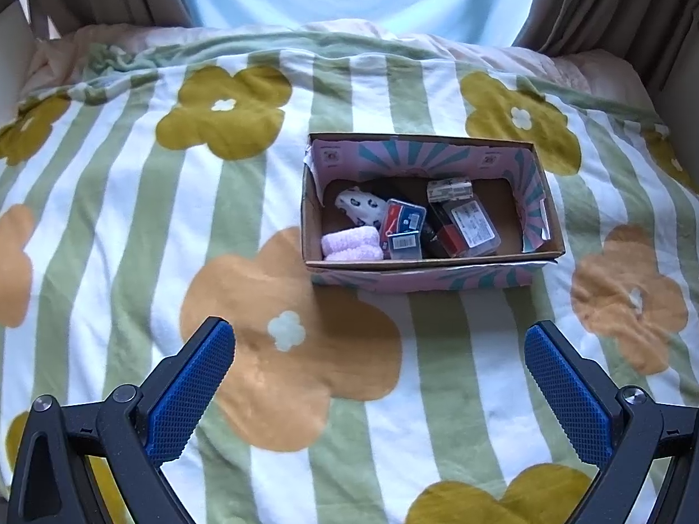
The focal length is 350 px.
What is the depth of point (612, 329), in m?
0.458
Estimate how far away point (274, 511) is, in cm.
29.5
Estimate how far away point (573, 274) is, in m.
0.506
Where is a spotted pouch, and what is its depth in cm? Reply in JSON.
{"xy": [361, 207], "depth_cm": 49.2}
